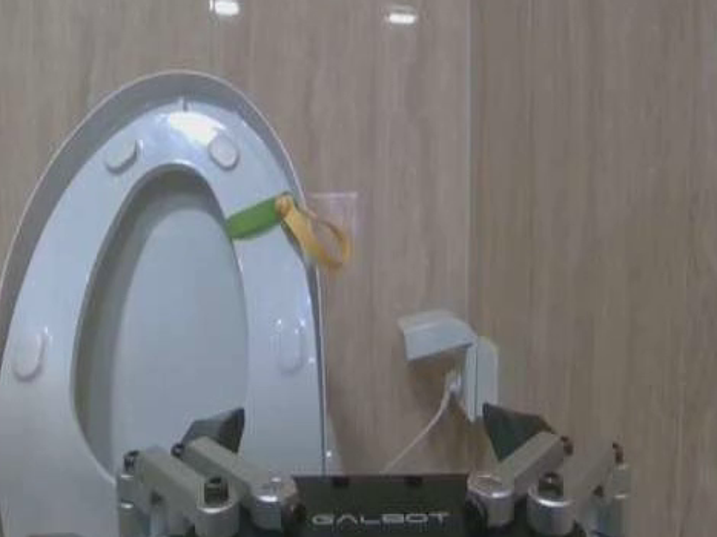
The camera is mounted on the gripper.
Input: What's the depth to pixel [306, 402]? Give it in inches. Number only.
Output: 22.2
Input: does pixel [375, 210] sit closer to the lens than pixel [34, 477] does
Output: No.
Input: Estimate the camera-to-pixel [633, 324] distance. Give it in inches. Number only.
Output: 19.6
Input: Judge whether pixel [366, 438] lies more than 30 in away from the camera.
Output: Yes.
